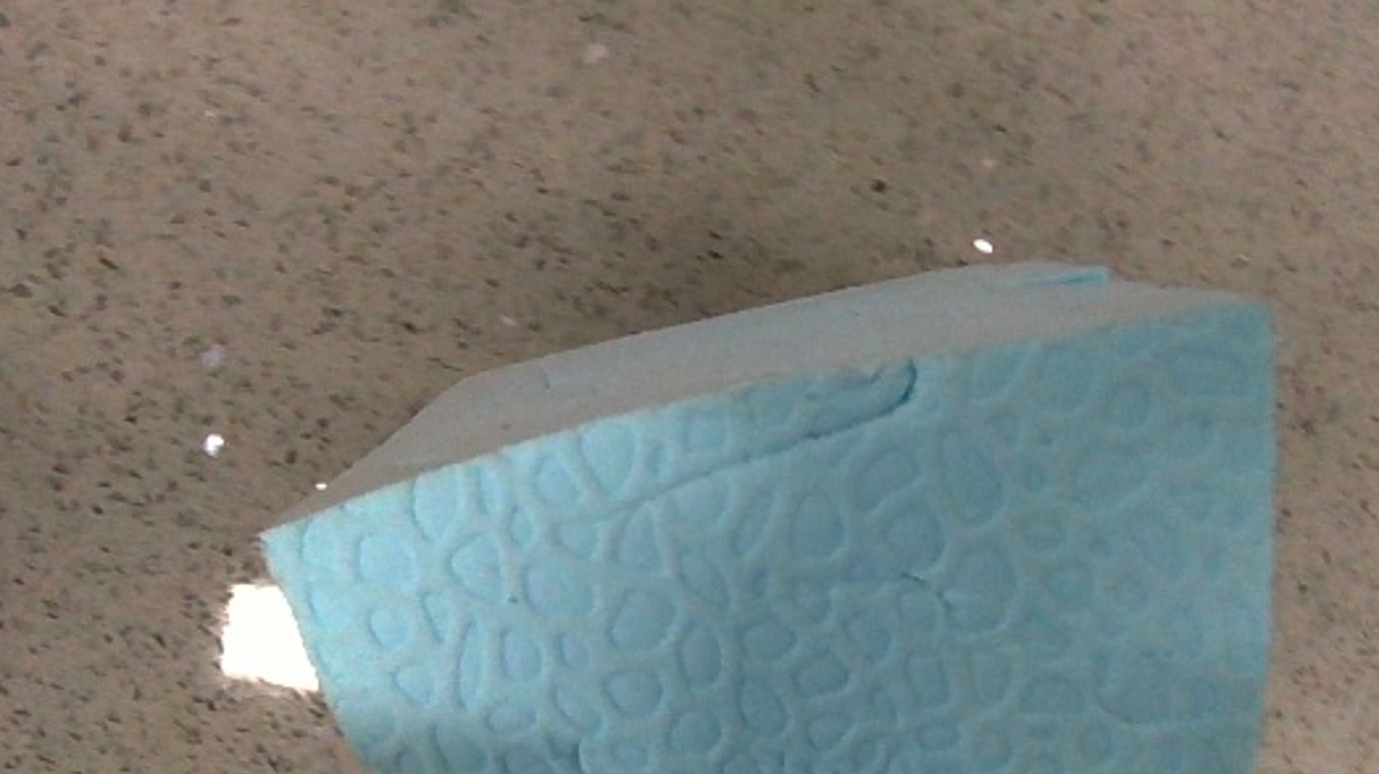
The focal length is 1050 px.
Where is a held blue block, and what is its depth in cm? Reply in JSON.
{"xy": [830, 735], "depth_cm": 6.7}
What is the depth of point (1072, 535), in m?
0.064
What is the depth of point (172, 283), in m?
0.200
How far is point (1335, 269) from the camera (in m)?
0.235
